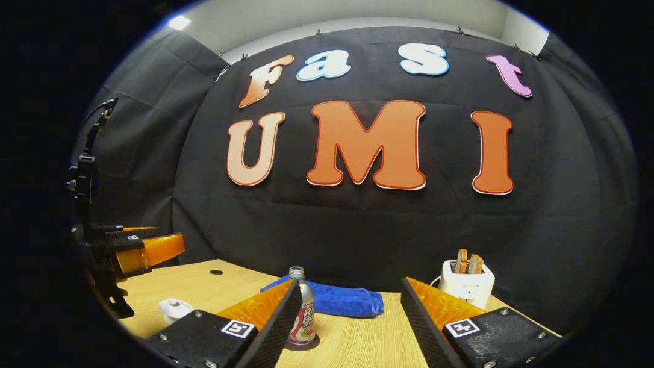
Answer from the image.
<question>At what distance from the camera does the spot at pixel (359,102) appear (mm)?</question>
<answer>596 mm</answer>
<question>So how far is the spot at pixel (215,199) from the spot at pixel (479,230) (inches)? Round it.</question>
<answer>40 in</answer>
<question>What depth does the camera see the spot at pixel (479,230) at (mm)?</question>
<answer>432 mm</answer>
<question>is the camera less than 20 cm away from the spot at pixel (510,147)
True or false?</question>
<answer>false</answer>
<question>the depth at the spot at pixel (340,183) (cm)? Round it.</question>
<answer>58 cm</answer>
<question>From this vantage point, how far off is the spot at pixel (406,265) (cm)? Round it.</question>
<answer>50 cm</answer>
